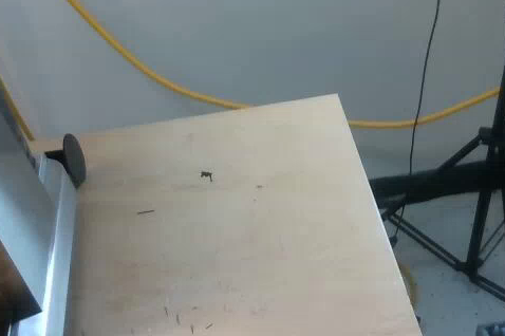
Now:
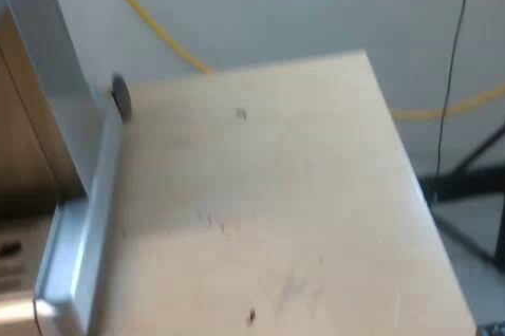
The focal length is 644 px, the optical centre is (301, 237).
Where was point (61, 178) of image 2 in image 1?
[10, 295]
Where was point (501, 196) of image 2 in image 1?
[473, 198]
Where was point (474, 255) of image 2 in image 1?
[445, 263]
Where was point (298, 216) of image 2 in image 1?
[275, 312]
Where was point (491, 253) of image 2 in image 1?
[462, 261]
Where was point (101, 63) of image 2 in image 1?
[52, 77]
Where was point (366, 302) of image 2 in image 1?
out of view
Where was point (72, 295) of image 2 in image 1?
out of view
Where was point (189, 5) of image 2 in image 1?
[146, 15]
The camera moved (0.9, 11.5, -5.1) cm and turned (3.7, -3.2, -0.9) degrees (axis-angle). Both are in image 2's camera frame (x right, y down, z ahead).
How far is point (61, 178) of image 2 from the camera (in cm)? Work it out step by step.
Match in image 1: (10, 295)
Lens distortion: small
With the camera's turn undone = (10, 295) rotated by (-3.7, 3.2, 0.9) degrees = (49, 331)
Disparity in y = 331 - 178 = 153 px
Pixels from centre = 331 - 237 = 94 px
Depth = (focal length · move down - pixels from centre · move ahead) / disparity = (644 · 11.5 - 94 · (-5.1)) / 153 = (7406 - (-479.4)) / 153 = 7885.4 / 153 = 51.5 cm
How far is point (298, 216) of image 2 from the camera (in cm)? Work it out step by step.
Match in image 1: (275, 312)
Lens distortion: small
With the camera's turn undone = (275, 312) rotated by (-3.7, 3.2, 0.9) degrees = (309, 354)
Disparity in y = 354 - 216 = 138 px
Pixels from centre = 354 - 237 = 117 px
Depth = (focal length · move down - pixels from centre · move ahead) / disparity = (644 · 11.5 - 117 · (-5.1)) / 138 = (7406 - (-596.7)) / 138 = 8002.7 / 138 = 58.0 cm
